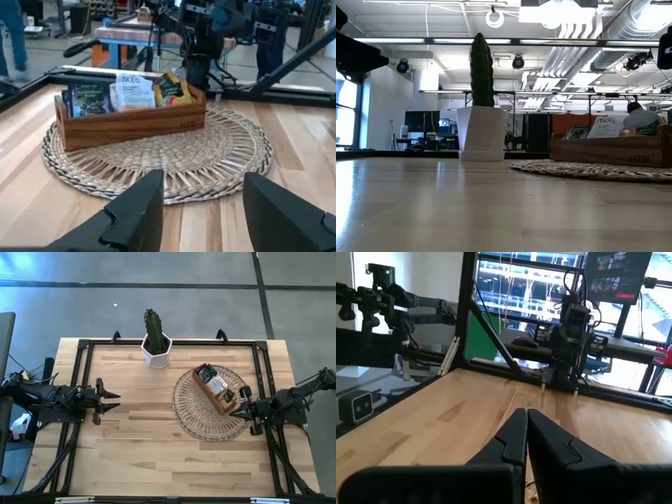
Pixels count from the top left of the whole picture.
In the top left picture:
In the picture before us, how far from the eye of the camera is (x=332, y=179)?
1.437ft

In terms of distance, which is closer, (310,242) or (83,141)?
(310,242)

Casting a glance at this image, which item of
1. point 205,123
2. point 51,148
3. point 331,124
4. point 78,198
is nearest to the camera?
point 78,198

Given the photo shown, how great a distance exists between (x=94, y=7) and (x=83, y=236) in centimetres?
486.2

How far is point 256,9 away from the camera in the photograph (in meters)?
0.539

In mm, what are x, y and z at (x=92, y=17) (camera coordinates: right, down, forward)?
(-1087, -1557, 4582)

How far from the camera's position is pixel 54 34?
4.897 metres

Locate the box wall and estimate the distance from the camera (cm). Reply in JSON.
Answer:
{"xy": [128, 121], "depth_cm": 50.8}

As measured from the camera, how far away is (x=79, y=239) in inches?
2.42

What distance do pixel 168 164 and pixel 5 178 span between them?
21.6 cm

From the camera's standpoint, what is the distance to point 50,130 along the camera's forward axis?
536mm

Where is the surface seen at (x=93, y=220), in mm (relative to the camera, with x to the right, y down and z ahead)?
(-17, 21, 70)

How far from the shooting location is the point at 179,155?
18.67 inches

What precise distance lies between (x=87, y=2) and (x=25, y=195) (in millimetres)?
4600

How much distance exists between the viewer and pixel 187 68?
2.308 ft

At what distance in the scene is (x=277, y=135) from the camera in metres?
0.565

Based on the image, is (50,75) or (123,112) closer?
(123,112)

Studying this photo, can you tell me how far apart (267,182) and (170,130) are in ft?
1.475
